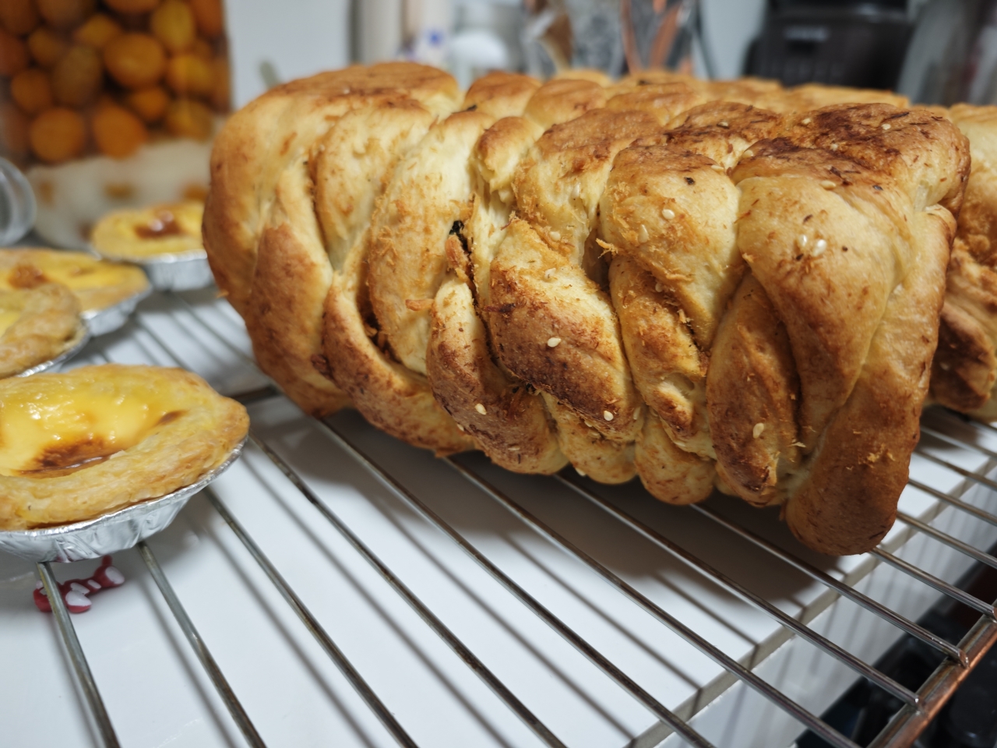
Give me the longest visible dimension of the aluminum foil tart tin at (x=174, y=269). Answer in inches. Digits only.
2.2
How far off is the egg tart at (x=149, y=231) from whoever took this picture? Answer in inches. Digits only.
18.0
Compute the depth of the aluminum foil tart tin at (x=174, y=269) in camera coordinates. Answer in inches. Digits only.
17.2
